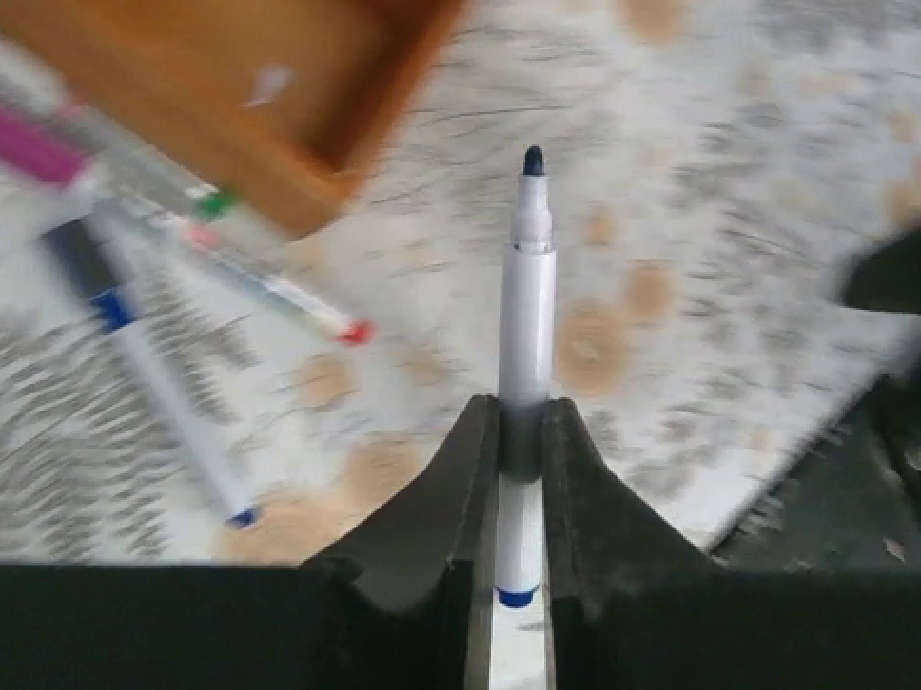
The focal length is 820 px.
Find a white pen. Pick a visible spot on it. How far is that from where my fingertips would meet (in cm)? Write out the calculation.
Where the fingertips would meet: at (520, 411), depth ≈ 14.9 cm
White pen: at (84, 259), depth ≈ 23.1 cm
Ahead = object depth - fingertip depth = 23.1 - 14.9 = 8.2 cm
Right of the fingertips ≈ -12.5 cm
Down from the fingertips ≈ -3.2 cm
Straight-line distance = sqrt(ahead^2 + right^2 + down^2) = sqrt(8.2^2 + (-12.5)^2 + (-3.2)^2) = 15.3 cm
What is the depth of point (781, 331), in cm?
41.9
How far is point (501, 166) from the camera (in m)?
0.330
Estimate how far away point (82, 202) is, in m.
0.242
